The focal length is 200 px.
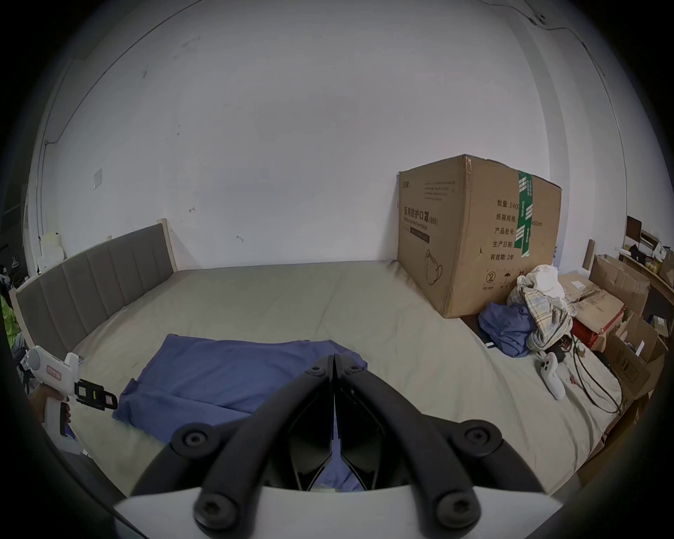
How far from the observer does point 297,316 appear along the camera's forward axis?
24.41 inches

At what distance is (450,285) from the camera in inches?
21.59

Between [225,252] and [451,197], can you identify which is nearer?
[451,197]

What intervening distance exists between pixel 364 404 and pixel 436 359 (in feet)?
1.470

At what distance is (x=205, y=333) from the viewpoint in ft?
1.708

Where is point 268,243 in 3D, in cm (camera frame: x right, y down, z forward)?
(-39.9, -15.7, 110.1)

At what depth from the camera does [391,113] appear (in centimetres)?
84.0

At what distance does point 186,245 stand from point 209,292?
0.588 meters

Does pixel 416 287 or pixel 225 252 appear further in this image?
pixel 225 252

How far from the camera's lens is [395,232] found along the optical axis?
42.96 inches

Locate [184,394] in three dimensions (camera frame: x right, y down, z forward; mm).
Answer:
(-347, 283, 304)

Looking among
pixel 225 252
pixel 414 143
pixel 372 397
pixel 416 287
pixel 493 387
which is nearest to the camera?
pixel 372 397

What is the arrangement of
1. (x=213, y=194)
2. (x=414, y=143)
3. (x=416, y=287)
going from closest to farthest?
(x=416, y=287)
(x=414, y=143)
(x=213, y=194)

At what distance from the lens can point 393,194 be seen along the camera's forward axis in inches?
39.87

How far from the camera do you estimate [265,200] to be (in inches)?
39.91

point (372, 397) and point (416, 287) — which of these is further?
point (416, 287)

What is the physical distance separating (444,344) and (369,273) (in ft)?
1.751

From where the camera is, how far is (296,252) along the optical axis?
112.4 centimetres

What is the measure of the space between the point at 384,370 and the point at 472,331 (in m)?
0.308

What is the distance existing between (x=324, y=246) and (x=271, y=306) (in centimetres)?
53.1

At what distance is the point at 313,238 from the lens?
109.6cm

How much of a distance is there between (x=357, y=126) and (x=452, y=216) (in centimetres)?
73.6

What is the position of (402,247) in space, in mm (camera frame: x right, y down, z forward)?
(346, -119, 1025)
